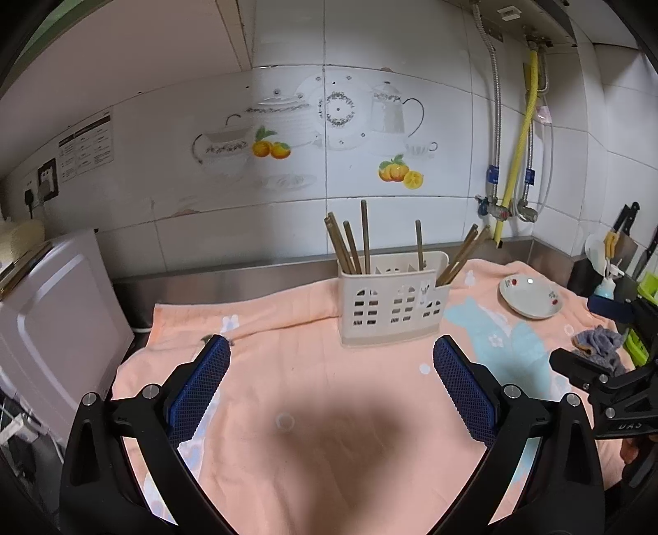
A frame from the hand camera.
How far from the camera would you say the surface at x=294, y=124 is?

The distance between the lens and the surface at x=294, y=124 is 37.6 cm.

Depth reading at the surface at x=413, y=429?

In this image, the depth of the surface at x=413, y=429 is roughly 26.9 cm.

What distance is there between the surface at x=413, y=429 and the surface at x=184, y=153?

A straight line from the surface at x=413, y=429 to the surface at x=184, y=153 would be 54.9 cm long.

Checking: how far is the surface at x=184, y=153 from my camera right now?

The estimated depth of the surface at x=184, y=153 from the camera is 35.1 cm.

